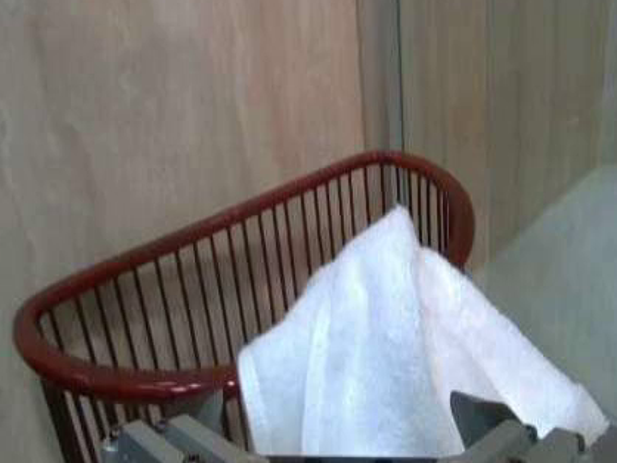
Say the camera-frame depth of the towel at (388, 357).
It's 24.8 centimeters away.
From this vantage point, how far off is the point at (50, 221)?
That's 40.0 centimeters.
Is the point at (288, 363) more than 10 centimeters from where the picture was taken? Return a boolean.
True
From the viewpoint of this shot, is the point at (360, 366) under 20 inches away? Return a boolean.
True
